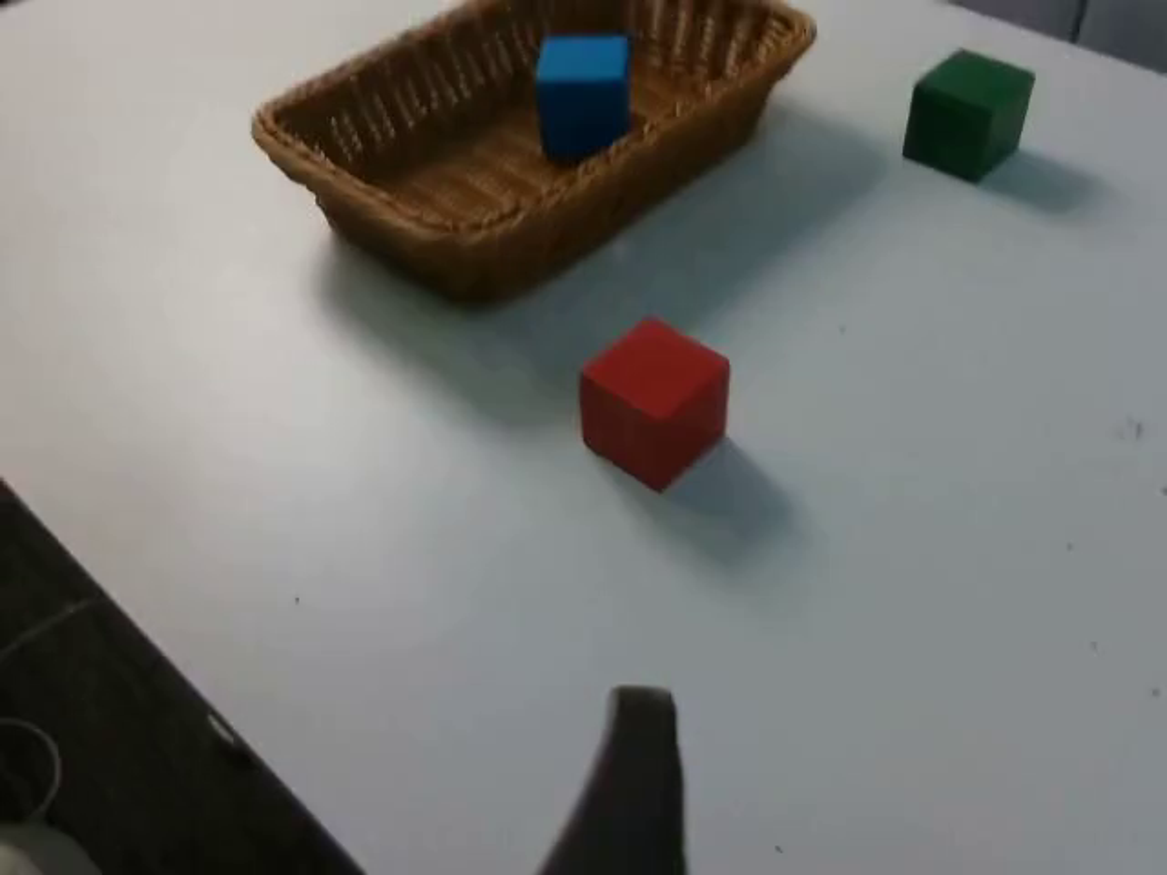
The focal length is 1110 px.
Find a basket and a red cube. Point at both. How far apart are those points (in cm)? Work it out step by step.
Basket: at (527, 137), depth ≈ 70.4 cm
Red cube: at (653, 401), depth ≈ 48.9 cm
Difference in the image plane ≈ 19.2 cm
Depth difference = 70.4 − 48.9 = 21.5 cm
Total distance = √(difference in the image plane² + depth difference²) = √(19.2² + 21.5²) = 28.8 cm
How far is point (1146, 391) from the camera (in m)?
0.55
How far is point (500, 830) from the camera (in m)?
0.42
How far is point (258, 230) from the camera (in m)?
0.67
